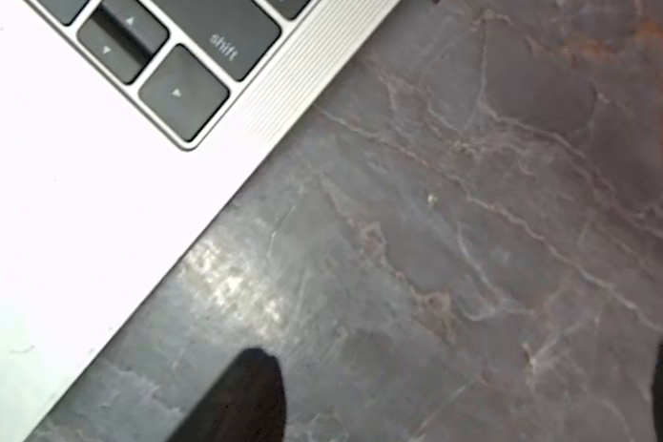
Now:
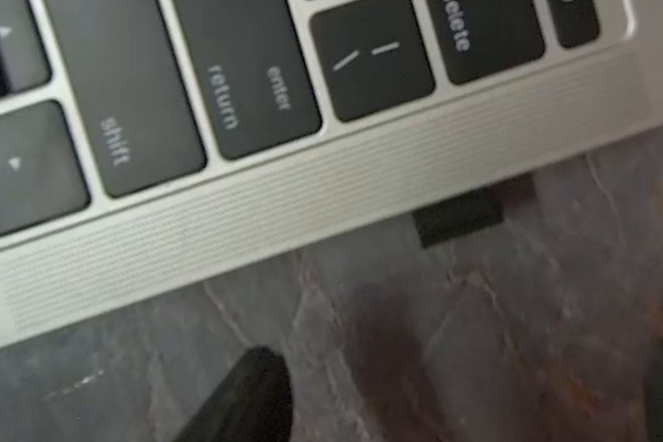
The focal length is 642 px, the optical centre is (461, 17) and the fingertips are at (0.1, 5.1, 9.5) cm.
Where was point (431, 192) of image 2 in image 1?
out of view
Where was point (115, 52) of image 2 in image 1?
out of view
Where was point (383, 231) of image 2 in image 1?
[409, 13]
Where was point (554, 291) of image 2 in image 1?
out of view
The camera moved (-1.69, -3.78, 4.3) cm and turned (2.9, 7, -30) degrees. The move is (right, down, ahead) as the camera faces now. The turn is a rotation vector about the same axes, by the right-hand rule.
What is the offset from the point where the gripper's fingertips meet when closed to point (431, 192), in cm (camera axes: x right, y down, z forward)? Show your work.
In image 1: out of view, so can't triangulate
Estimated depth ≈ 10.3 cm
Right of the camera ≈ -0.5 cm
Down from the camera ≈ 2.6 cm
From the fingertips = (right, down, depth) - fingertips = (-0.5, 2.6, 10.3) - (0.1, 5.1, 9.5) = (-0.6, -2.5, 0.8) cm
Between the fingers? no
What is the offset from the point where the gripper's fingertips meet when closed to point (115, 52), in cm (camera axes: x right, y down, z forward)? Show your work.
In image 1: out of view, so can't triangulate
Estimated depth ≈ 9.9 cm
Right of the camera = (x - centre x) · depth / focal length = (115 - 461) · 9.9 / 642 = -5.3 cm
Down from the camera = (y - centre y) · depth / focal length = (52 - 17) · 9.9 / 642 = 0.5 cm
From the fingertips = (right, down, depth) - fingertips = (-5.3, 0.5, 9.9) - (0.1, 5.1, 9.5) = (-5.4, -4.6, 0.4) cm
Between the fingers? no
